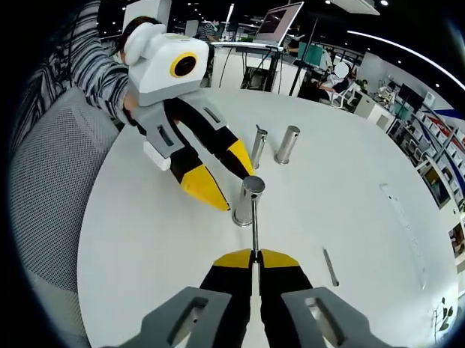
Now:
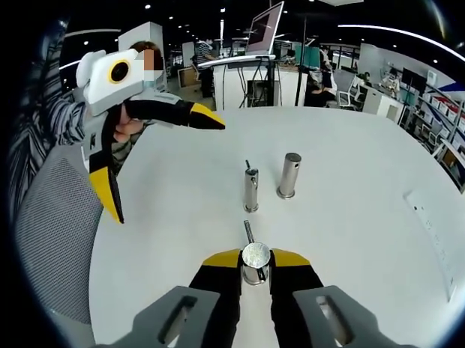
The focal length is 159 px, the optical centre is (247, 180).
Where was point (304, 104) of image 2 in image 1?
[299, 97]
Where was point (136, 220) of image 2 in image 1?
[143, 169]
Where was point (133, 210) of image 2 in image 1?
[139, 161]
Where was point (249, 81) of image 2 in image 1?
[247, 68]
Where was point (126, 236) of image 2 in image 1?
[131, 184]
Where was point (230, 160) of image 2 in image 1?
[234, 129]
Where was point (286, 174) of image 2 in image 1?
[285, 143]
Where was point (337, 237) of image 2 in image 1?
[322, 201]
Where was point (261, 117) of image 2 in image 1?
[261, 99]
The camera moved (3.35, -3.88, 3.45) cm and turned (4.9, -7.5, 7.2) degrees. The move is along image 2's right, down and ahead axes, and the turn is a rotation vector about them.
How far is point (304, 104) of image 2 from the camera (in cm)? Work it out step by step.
Match in image 1: (299, 97)
Lens distortion: too large to triangulate
Estimated depth ≈ 196.5 cm
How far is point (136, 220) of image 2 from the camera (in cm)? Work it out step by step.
Match in image 1: (143, 169)
Lens distortion: too large to triangulate
Estimated depth ≈ 18.7 cm
